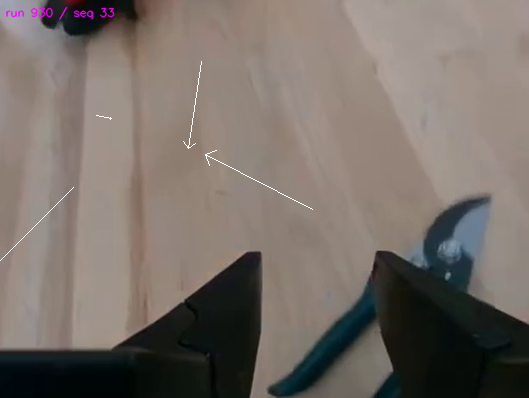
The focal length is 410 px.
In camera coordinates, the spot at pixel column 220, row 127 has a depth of 30.6 centimetres.
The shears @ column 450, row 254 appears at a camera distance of 22.0 centimetres.
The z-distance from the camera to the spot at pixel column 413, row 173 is 26.0 centimetres.
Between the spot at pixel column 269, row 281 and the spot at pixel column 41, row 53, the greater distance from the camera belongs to the spot at pixel column 41, row 53.
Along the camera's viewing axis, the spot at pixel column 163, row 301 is 24.4 centimetres out.
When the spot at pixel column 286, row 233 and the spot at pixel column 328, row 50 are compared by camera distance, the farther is the spot at pixel column 328, row 50.
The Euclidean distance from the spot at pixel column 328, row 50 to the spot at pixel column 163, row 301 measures 23.2 centimetres.
